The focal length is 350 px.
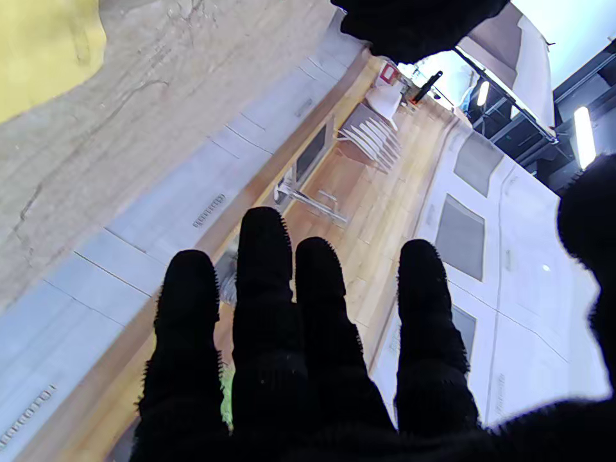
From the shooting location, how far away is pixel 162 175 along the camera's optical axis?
589 millimetres

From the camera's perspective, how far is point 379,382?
0.53 meters

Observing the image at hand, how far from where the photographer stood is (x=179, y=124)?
51.3 centimetres

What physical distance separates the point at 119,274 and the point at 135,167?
0.507 ft

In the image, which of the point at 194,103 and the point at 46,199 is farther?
the point at 194,103

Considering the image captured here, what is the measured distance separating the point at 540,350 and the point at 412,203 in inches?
15.54

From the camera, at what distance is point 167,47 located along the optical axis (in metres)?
0.37

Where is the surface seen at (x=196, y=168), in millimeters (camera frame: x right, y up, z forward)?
(-196, 112, 644)

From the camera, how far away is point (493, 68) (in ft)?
6.42

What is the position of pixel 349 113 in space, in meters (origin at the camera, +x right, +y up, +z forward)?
(0.103, 0.286, 0.844)

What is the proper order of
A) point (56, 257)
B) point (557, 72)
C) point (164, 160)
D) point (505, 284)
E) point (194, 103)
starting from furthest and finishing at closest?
point (557, 72) > point (505, 284) > point (164, 160) > point (194, 103) > point (56, 257)

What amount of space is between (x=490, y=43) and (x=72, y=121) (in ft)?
8.33

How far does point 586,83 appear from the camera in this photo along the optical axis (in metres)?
3.75

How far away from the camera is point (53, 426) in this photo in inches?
16.64

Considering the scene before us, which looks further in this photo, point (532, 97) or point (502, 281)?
point (532, 97)

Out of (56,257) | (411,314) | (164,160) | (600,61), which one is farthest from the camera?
(600,61)

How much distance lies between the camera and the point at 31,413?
0.42 meters

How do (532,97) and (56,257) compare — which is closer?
(56,257)

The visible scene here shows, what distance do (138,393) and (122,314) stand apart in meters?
0.10

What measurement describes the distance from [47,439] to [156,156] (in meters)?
0.36

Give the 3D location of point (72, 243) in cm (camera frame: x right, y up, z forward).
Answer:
(-30.0, -1.6, 47.5)

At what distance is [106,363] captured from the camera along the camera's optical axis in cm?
46.6

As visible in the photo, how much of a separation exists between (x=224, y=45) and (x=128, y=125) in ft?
0.57
